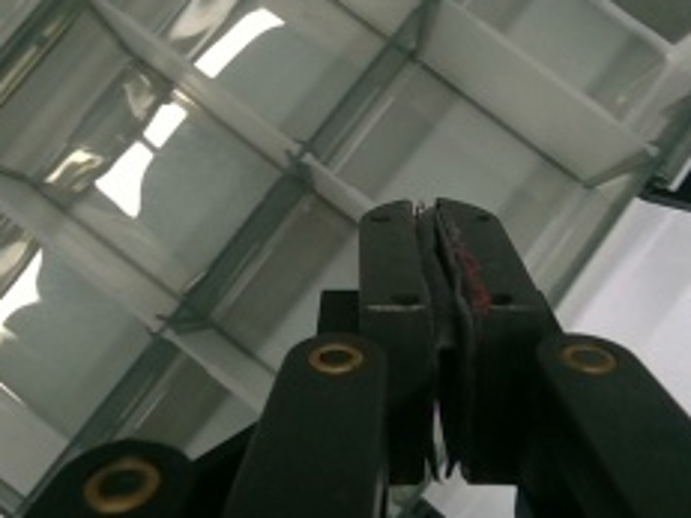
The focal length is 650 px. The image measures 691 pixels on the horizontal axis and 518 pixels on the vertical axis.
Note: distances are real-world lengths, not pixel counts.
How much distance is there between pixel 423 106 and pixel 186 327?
0.089 metres

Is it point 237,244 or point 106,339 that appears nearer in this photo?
point 237,244

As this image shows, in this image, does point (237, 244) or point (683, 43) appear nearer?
point (237, 244)

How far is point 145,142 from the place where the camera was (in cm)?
18.2

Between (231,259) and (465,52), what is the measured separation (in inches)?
3.03

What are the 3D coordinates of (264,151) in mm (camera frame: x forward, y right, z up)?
(177, -22, 30)

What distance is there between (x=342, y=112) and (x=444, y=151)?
0.046 metres

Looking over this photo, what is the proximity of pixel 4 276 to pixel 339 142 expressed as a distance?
0.325 feet

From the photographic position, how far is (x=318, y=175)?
5.88 inches

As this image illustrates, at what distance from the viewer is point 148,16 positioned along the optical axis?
0.183 meters

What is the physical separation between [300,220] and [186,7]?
2.73 inches

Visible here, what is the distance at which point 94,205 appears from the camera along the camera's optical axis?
0.593ft

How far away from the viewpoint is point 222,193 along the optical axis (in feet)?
0.596

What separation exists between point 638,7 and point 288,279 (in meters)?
0.124

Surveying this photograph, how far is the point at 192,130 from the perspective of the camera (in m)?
0.182

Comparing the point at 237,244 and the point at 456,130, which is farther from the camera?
the point at 456,130

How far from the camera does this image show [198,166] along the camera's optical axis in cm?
18.2

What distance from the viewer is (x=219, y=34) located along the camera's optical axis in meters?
0.183

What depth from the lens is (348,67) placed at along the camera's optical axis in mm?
184

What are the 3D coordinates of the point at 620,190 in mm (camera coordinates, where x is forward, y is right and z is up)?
(147, 63, 16)

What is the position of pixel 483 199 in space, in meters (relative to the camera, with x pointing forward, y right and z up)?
(0.183, 0.039, 0.017)
